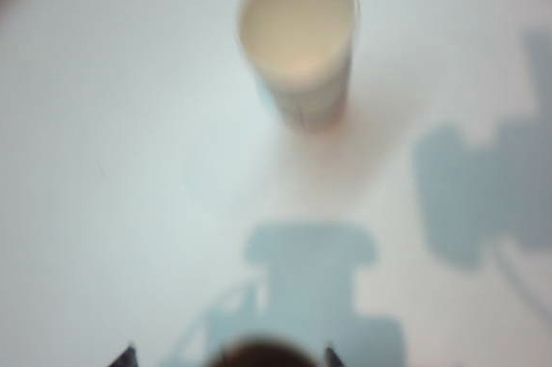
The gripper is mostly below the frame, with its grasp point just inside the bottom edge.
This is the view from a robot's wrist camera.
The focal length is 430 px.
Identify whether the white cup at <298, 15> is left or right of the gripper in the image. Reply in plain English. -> The lateral correction needed for the white cup at <298, 15> is to the right.
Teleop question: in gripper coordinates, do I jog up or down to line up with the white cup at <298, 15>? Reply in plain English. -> To aim directly at the white cup at <298, 15>, the end effector must shift, in its own frame, up.
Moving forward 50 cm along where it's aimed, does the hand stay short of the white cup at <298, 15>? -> No
